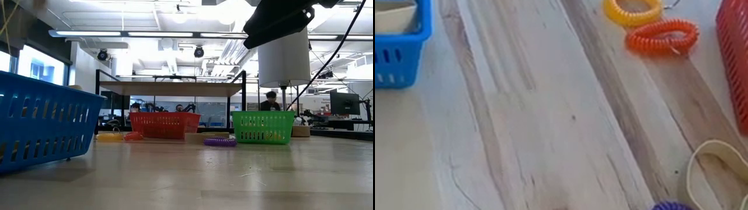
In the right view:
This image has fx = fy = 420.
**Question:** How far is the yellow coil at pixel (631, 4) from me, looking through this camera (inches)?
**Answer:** About 14 inches from the camera.

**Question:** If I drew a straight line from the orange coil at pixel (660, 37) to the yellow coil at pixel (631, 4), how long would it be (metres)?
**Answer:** The distance is about 0.05 metres.

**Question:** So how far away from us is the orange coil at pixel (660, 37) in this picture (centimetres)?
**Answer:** 35 centimetres or so.

